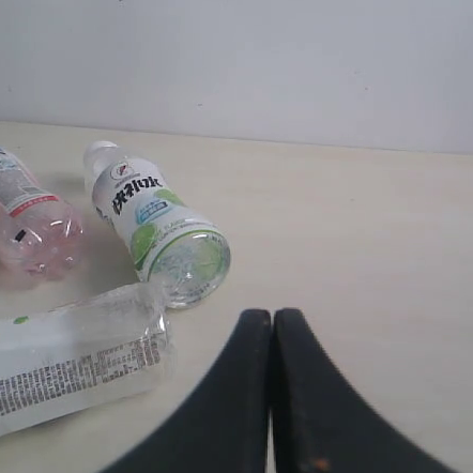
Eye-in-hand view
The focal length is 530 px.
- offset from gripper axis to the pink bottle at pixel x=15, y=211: 181 millimeters to the left and 71 millimeters down
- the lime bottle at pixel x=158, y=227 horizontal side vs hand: left
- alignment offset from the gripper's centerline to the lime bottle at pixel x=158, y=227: 78 millimeters to the left and 82 millimeters down
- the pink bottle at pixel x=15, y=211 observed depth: 387 millimeters
